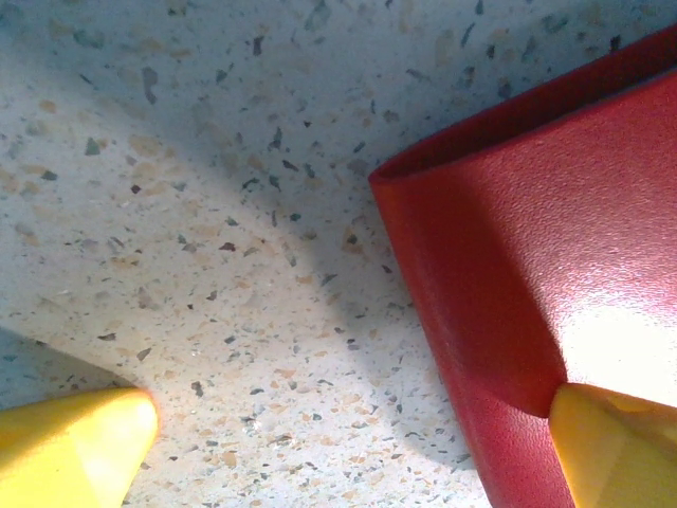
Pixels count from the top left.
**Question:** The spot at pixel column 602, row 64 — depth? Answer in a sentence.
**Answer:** The spot at pixel column 602, row 64 has a depth from the camera of 6.8 centimeters.

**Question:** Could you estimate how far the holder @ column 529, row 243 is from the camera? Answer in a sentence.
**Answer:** The distance from the camera to the holder @ column 529, row 243 is 7.0 centimeters.

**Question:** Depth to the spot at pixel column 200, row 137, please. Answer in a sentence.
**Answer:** In camera coordinates, the spot at pixel column 200, row 137 has a depth of 6.6 centimeters.

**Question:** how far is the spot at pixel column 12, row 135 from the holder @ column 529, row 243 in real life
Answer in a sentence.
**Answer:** From the holder @ column 529, row 243 to the spot at pixel column 12, row 135 it is 8.4 centimeters.

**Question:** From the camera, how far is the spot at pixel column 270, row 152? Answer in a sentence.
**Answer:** The picture puts the spot at pixel column 270, row 152 at a depth of 6.9 centimeters.

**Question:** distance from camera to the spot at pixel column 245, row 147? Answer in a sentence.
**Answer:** Measured from the camera, the spot at pixel column 245, row 147 is 6.8 centimeters away.

